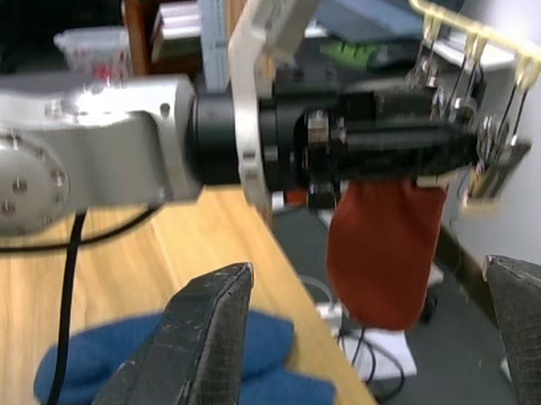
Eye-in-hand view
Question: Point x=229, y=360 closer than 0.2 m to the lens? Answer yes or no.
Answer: Yes.

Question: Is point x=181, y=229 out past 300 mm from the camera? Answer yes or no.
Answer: Yes.

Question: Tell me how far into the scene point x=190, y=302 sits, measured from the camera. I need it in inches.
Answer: 3.3

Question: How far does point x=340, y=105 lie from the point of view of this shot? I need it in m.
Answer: 0.244

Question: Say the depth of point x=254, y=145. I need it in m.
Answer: 0.242

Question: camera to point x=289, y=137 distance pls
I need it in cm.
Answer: 24.5

